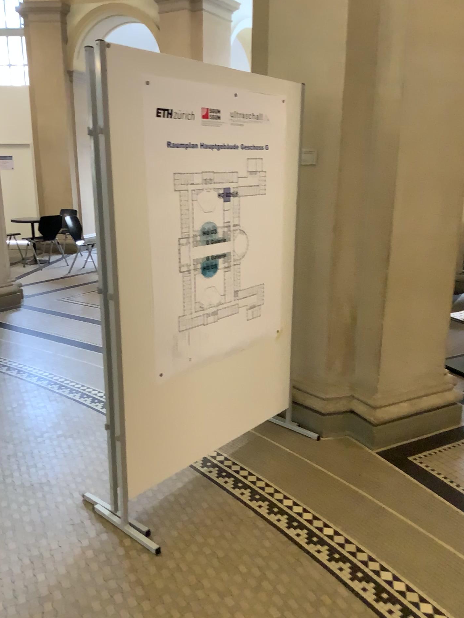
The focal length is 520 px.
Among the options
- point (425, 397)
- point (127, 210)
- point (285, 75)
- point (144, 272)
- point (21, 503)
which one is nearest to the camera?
point (127, 210)

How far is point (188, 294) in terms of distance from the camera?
2.31 metres

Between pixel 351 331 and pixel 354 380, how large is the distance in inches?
11.7

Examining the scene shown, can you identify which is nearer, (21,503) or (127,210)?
(127,210)

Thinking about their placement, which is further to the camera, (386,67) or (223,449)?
(223,449)

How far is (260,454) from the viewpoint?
287cm

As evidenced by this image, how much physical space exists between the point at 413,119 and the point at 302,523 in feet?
6.67

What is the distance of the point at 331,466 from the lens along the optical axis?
9.08 feet

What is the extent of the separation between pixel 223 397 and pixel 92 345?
2255 millimetres

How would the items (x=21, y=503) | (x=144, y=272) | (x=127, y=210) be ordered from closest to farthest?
1. (x=127, y=210)
2. (x=144, y=272)
3. (x=21, y=503)

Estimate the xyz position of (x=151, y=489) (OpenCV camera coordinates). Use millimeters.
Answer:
(-377, 848, 2472)

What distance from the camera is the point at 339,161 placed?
280cm

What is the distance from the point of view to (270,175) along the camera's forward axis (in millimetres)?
2599

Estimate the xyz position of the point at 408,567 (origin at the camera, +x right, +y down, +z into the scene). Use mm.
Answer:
(695, 1020, 2065)

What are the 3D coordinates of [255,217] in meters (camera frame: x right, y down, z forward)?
(0.12, -0.45, 2.57)

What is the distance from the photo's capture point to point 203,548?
2.17m

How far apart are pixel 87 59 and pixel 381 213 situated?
5.39 ft

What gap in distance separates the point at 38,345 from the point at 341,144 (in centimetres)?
319

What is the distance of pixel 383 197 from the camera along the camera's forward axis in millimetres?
2752

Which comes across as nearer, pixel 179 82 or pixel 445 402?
pixel 179 82

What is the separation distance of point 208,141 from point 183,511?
1.65 m

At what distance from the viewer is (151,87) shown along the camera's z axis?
1.96m

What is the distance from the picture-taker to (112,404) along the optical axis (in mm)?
2139
